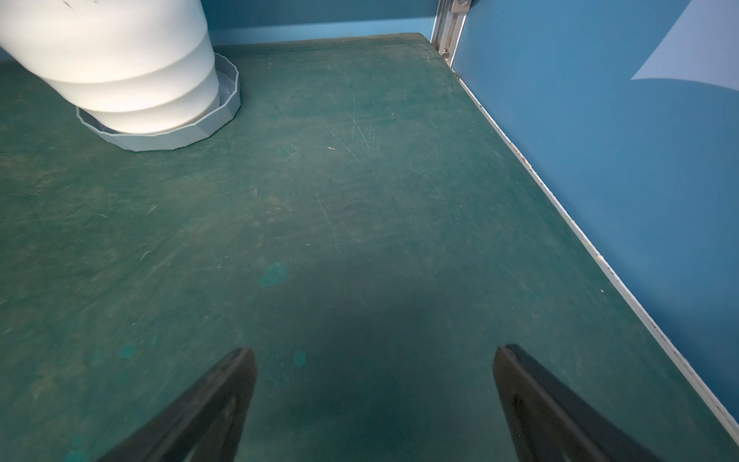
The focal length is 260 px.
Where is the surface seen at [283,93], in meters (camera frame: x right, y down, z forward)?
(-0.100, -0.142, 0.304)

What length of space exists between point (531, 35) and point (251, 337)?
41.7cm

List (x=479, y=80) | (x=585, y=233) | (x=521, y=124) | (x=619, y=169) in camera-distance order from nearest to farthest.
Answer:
(x=619, y=169)
(x=585, y=233)
(x=521, y=124)
(x=479, y=80)

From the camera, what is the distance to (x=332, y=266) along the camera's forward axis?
193mm

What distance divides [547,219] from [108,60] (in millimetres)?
347

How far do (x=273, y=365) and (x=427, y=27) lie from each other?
48.5 cm

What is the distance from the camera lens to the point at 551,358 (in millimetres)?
171

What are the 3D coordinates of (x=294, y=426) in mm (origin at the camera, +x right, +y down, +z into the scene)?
(-40, 102, 140)

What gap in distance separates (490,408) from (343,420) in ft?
0.28

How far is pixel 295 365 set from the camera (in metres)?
0.16

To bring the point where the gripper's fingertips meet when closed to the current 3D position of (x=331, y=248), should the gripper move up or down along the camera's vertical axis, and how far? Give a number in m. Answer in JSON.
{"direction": "up", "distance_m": 0.033}

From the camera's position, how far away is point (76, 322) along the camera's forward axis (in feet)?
0.52

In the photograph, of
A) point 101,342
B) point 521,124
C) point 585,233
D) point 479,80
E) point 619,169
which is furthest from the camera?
point 479,80

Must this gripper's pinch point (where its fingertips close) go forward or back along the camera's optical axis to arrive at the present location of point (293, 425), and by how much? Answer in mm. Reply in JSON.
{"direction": "forward", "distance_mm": 46}

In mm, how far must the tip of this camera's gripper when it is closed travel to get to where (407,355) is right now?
77

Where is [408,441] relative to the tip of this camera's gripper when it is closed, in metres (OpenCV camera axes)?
(0.017, 0.060, 0.046)

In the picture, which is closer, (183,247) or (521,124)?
(183,247)

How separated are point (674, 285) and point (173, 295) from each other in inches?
15.64

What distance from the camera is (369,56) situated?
36.9 centimetres

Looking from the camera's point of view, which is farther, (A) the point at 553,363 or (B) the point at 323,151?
(B) the point at 323,151

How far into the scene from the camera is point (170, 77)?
0.19 metres

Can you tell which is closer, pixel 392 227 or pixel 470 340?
pixel 470 340

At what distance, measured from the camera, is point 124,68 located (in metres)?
0.17

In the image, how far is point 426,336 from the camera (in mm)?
171

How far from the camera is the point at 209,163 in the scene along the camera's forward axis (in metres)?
0.24

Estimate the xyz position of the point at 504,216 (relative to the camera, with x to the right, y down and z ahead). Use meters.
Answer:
(0.122, -0.005, 0.233)
